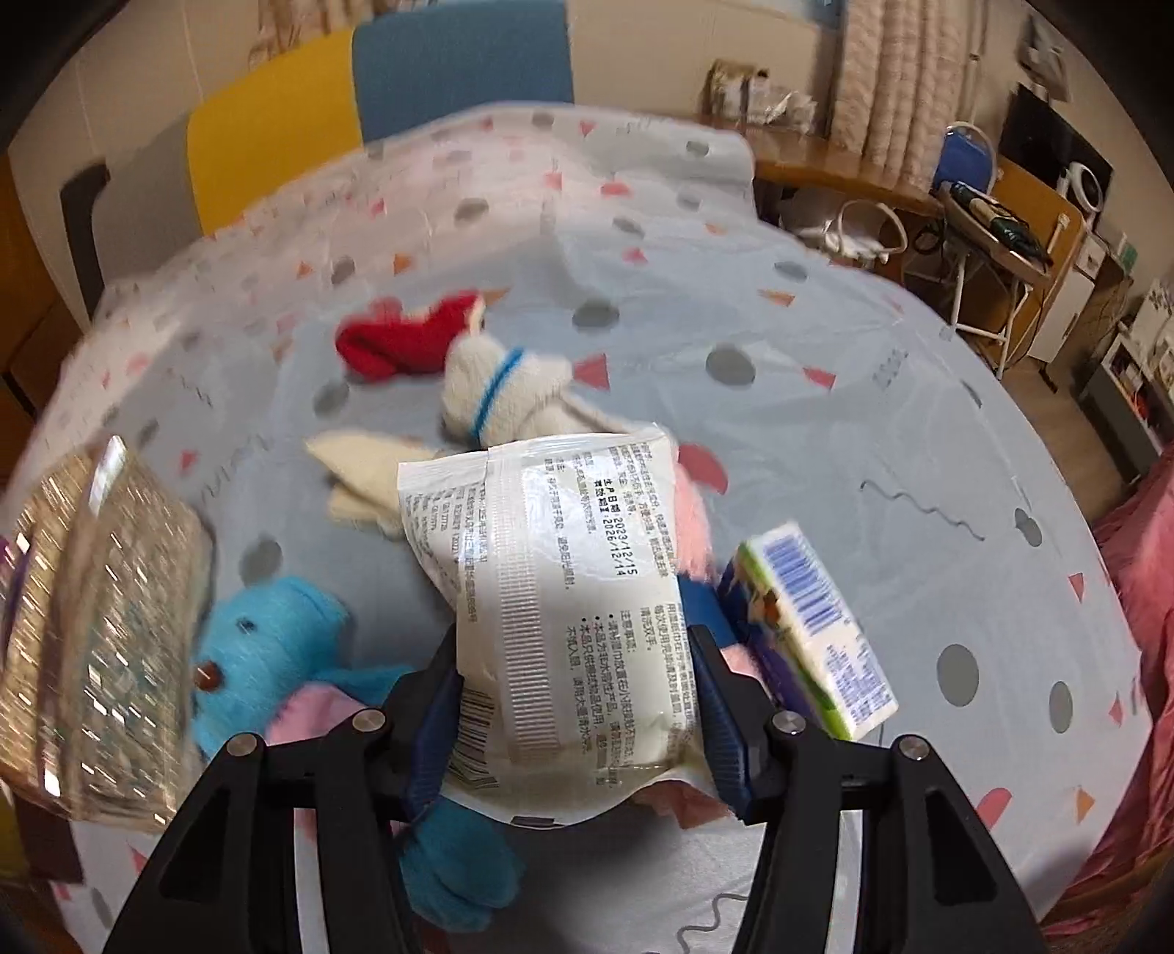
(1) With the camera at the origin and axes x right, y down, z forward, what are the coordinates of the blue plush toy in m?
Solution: (-0.102, 0.042, 0.122)
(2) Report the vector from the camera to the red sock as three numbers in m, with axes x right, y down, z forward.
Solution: (-0.100, -0.097, 0.229)
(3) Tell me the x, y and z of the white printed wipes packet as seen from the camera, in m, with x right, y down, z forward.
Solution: (-0.002, 0.017, 0.100)
